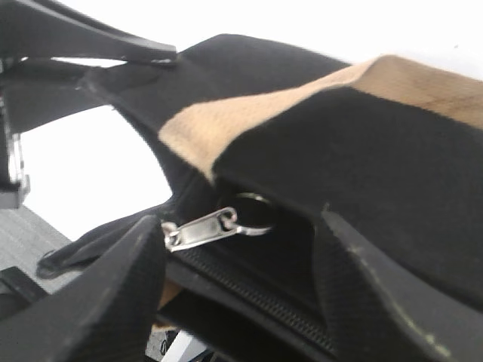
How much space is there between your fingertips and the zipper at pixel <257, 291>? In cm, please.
Estimated at 2.3 centimeters.
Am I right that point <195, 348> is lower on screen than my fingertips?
Yes.
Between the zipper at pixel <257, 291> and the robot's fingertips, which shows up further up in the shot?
In the shot, the robot's fingertips appear further up.
